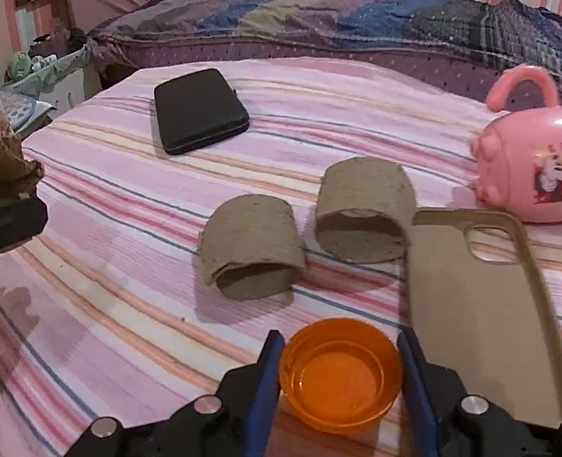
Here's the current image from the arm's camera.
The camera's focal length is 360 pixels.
Does the spot at (459, 263) lie farther from the camera than the spot at (87, 230)?
no
What's the distance from my viewpoint to the spot at (381, 436)? No need to be exact.
0.12 metres
Quick one: the spot at (188, 51) or the spot at (401, 439), which is farther out from the camera?
the spot at (188, 51)
The spot at (250, 300) — depth? No need to be exact.
0.17 metres
Would you say the spot at (304, 446) sits under 0.2 metres away from the camera?
yes
